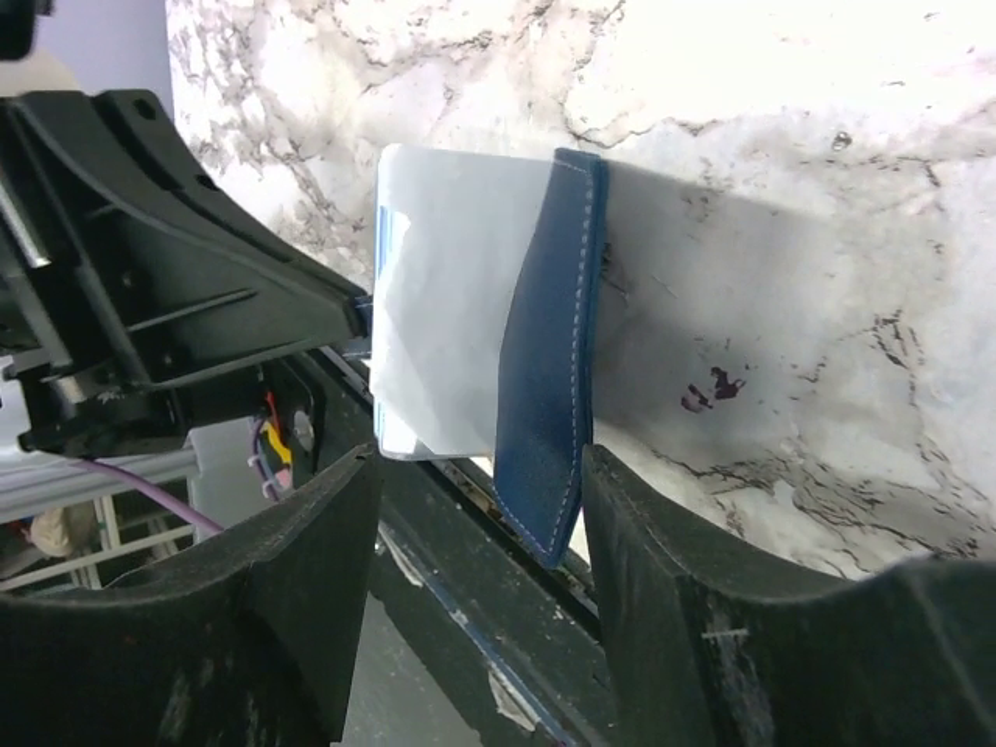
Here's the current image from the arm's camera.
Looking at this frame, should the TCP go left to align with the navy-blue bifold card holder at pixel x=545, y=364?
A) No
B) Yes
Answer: A) No
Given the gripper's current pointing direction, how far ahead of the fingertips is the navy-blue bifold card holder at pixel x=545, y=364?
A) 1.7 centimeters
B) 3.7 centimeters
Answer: B) 3.7 centimeters
